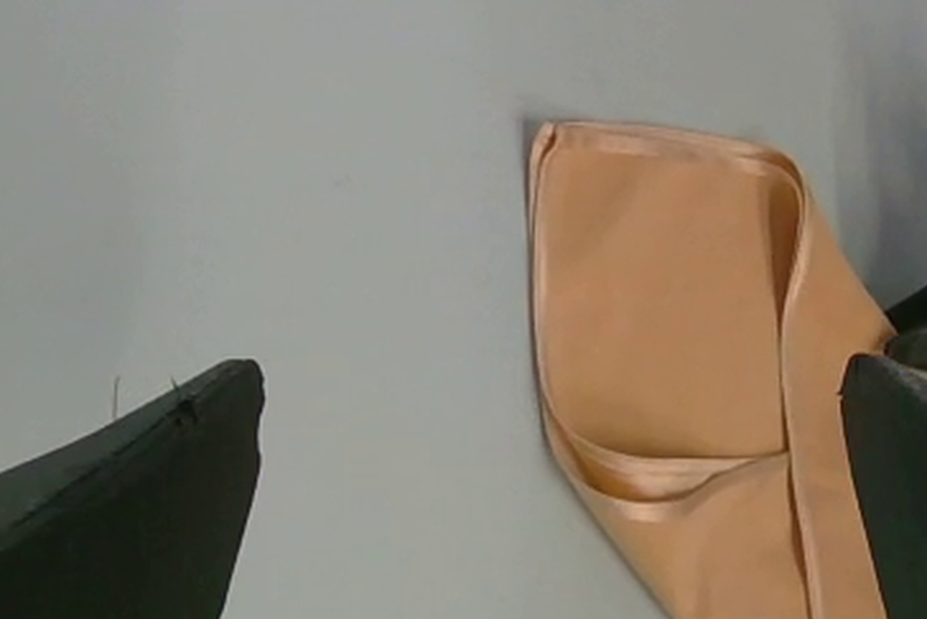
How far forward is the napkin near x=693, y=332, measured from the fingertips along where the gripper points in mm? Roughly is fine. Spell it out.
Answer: One hundred eighty-eight millimetres.
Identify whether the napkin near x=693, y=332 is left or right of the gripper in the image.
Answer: Right.
